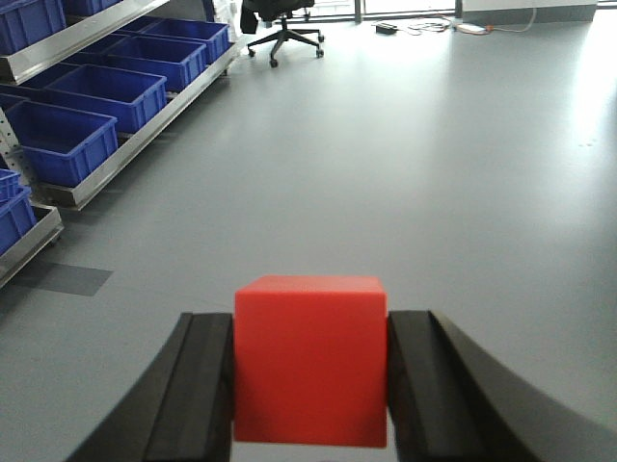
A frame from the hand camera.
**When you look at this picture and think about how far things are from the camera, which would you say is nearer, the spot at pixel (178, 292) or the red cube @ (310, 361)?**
red cube @ (310, 361)

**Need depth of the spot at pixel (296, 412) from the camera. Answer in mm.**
107

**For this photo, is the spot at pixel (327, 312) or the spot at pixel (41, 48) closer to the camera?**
spot at pixel (327, 312)

